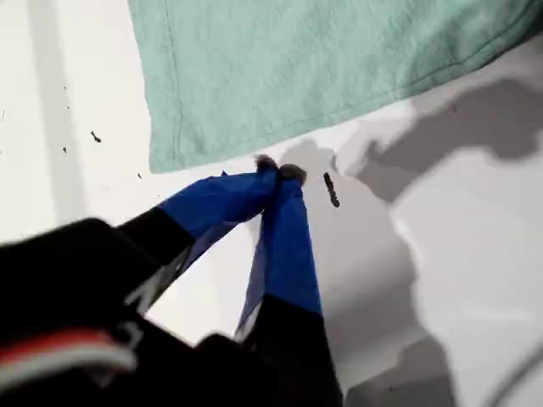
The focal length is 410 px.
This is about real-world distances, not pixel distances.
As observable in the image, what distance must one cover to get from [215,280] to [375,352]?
91mm

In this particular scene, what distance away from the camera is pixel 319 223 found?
19.7 cm

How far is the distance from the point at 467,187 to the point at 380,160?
3.5 cm

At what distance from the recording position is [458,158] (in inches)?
6.49

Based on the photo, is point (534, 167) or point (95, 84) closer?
point (534, 167)

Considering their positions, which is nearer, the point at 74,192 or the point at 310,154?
the point at 310,154

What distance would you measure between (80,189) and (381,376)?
0.211 meters

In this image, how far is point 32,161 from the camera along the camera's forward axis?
0.289m

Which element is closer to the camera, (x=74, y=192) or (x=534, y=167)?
(x=534, y=167)

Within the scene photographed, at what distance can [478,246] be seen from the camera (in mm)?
166

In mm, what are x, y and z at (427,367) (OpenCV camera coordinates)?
(69, 71, 183)

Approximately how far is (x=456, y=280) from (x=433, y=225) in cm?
2.4

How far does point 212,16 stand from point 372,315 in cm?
16.0

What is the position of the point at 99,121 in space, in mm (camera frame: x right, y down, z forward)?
(-103, -50, 255)

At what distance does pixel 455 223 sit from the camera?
0.555ft

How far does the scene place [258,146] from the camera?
0.658 feet

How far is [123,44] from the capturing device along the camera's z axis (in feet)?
0.778

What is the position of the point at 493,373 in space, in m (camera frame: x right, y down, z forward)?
(0.091, 0.069, 0.170)

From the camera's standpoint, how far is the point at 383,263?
0.185 metres

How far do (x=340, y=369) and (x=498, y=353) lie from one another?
70mm

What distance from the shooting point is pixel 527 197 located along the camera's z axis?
0.156 meters
